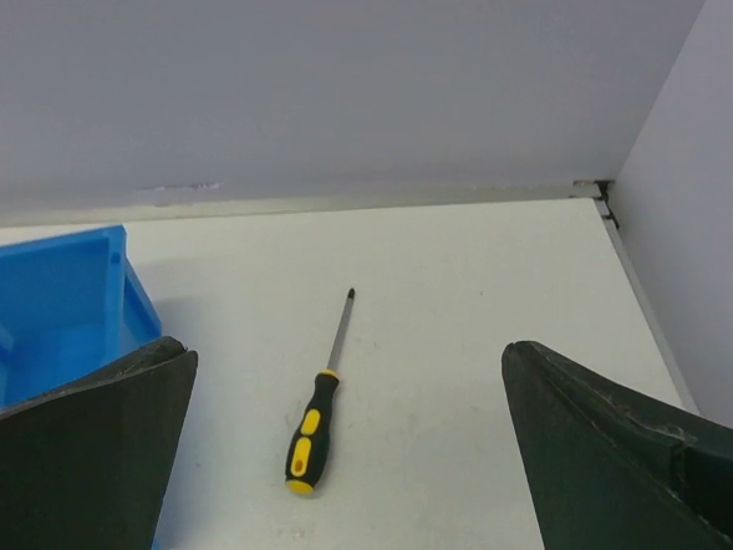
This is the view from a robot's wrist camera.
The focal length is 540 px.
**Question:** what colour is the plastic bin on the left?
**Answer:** it's blue.

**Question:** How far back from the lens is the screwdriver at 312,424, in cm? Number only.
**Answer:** 42.2

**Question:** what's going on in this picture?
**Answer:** a screwdriver is lying on a white surface next to a blue plastic bin, with two dark gripper fingers reaching in from the sides.

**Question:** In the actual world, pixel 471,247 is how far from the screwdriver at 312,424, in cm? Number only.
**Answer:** 25.6

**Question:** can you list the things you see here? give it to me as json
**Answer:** ["screwdriver", "blue plastic bin", "white table surface", "light grey walls", "two dark gripper fingers"]

